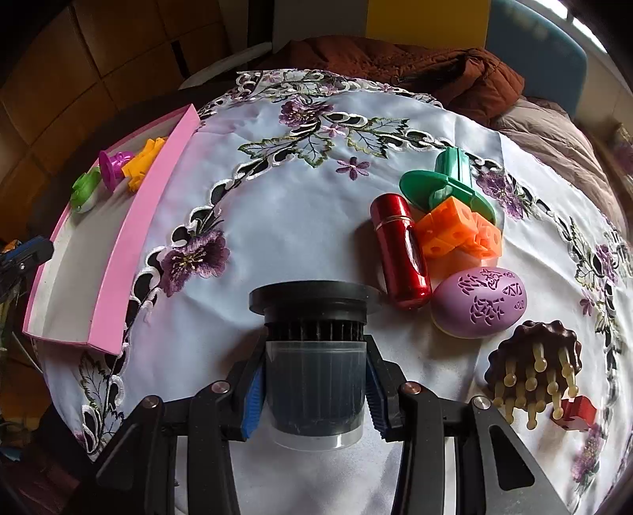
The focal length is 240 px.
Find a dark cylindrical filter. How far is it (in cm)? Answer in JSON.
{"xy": [315, 357], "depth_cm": 8.2}
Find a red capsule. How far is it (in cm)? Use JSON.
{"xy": [402, 254], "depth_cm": 12.6}
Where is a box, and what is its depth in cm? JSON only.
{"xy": [115, 258], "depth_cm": 12.3}
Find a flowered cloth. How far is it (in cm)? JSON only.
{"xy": [285, 206], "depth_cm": 16.6}
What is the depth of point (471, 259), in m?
0.145
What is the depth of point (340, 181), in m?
0.175
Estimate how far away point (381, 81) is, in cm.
36.8
